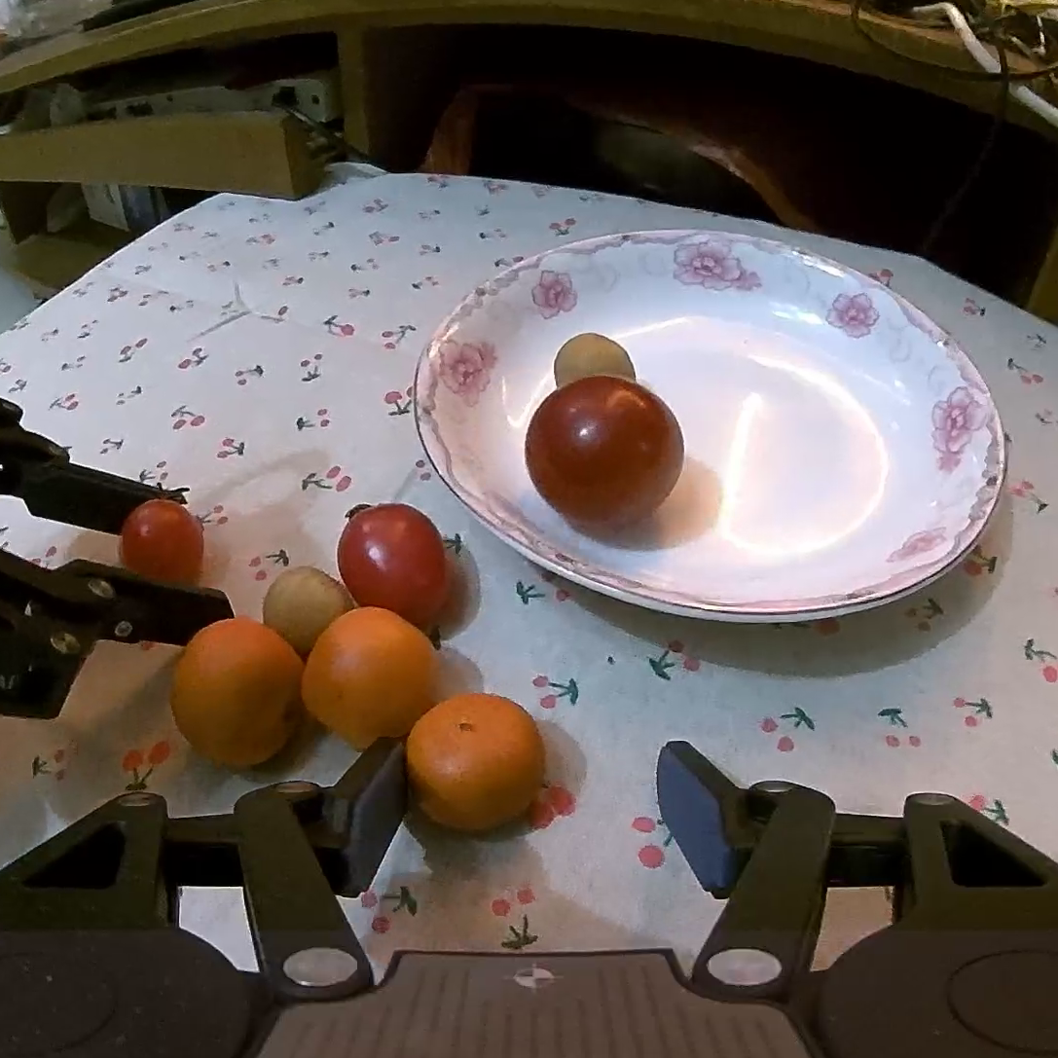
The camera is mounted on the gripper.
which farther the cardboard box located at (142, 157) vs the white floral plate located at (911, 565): cardboard box
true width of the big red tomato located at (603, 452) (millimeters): 42
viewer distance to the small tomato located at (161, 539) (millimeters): 192
